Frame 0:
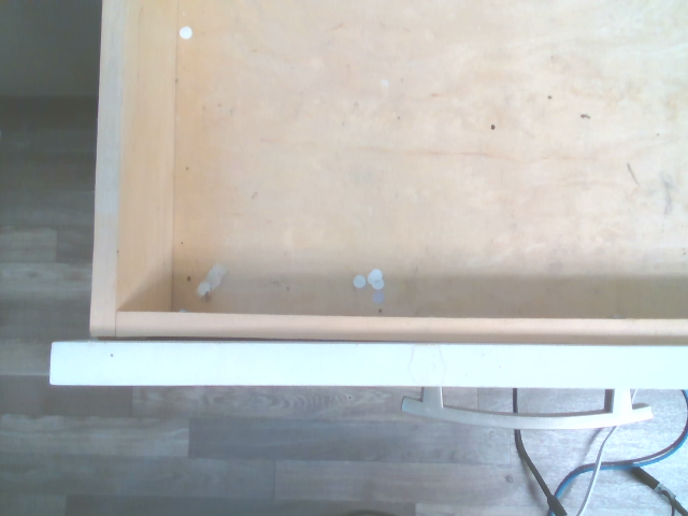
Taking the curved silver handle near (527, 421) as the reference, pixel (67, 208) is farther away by 799 mm.
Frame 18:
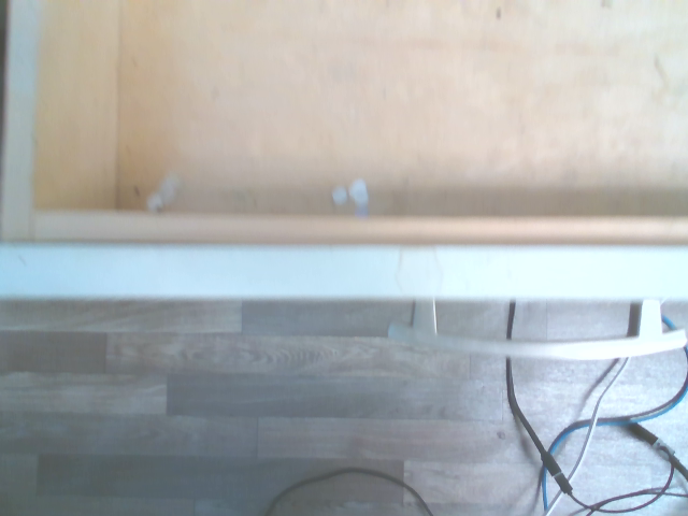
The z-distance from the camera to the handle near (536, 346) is 301 mm.
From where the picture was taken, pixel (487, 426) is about 1052 mm away.
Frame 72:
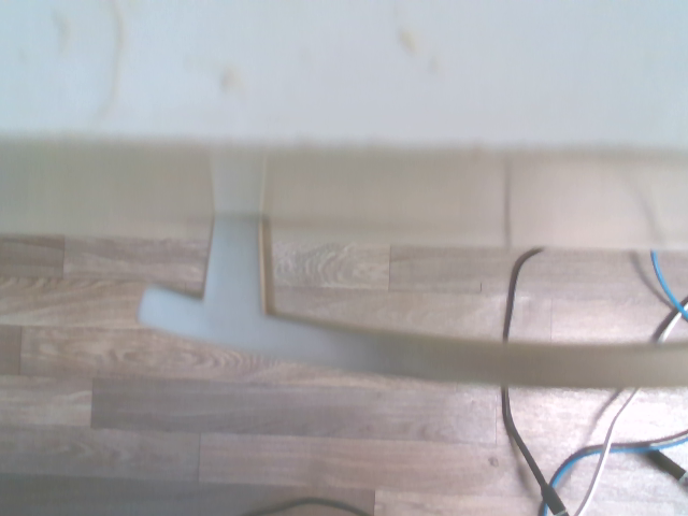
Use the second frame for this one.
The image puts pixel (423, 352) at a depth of 1058 mm.
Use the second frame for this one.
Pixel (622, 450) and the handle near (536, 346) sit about 868 mm from each other.
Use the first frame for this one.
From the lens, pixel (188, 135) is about 421 mm away.
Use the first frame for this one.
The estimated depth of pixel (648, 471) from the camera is 1087 mm.
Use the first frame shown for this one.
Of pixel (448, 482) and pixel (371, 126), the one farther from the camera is pixel (448, 482).
